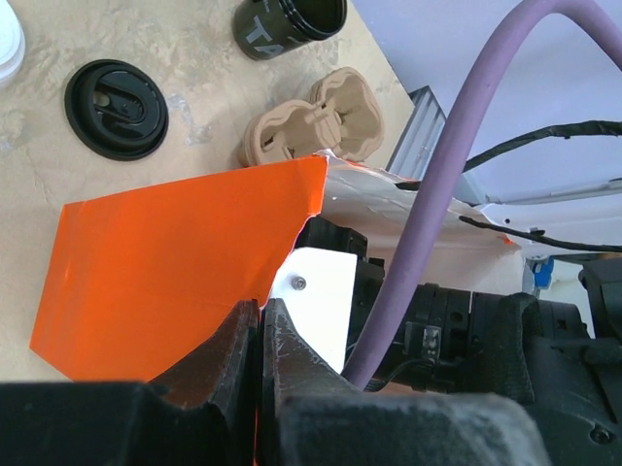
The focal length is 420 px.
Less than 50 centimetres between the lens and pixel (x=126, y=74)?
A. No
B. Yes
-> B.
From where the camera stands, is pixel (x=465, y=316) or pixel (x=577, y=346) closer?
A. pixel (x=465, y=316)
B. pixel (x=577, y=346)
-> B.
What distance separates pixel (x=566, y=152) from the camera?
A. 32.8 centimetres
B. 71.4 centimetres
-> B.
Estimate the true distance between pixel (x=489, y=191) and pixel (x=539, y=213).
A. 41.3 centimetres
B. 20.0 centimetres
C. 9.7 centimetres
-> A.
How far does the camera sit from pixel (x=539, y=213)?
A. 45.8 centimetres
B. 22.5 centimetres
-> A.
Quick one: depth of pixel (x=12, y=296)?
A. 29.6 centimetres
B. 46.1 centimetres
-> A.
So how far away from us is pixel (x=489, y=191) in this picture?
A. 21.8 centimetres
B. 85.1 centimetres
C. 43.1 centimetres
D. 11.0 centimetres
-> B.
